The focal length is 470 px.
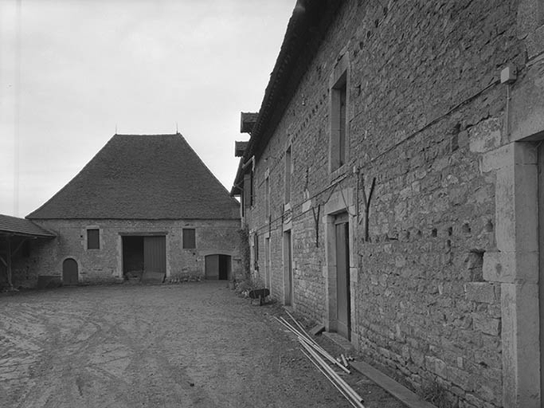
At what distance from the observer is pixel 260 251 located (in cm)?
1705

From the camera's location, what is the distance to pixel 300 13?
731cm

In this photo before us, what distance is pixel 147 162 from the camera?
28843mm

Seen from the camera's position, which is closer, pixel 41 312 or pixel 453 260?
pixel 453 260

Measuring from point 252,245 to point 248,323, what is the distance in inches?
389

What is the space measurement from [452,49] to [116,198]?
80.6ft

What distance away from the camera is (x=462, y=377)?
3683 mm

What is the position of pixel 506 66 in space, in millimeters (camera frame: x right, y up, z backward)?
(1607, 943, -3227)

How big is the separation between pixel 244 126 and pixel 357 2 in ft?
44.6

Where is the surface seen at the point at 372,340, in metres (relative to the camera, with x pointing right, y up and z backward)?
(1.22, -1.66, -5.71)

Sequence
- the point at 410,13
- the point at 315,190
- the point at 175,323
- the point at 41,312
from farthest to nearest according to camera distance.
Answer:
the point at 41,312, the point at 175,323, the point at 315,190, the point at 410,13

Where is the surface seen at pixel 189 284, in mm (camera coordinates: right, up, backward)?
(-4017, -3960, -23118)

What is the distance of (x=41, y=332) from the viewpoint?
921 cm

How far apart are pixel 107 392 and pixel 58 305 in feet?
35.4

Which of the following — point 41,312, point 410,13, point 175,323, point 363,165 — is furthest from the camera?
point 41,312

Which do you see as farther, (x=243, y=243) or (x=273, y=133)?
(x=243, y=243)

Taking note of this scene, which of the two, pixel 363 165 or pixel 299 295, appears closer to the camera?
pixel 363 165

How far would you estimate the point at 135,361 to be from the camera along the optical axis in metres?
6.50

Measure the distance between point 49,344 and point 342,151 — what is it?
18.9 feet

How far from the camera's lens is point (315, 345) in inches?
276

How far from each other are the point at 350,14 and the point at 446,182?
11.7ft

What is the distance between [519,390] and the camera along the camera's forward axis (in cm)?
302

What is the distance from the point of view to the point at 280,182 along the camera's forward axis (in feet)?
41.2
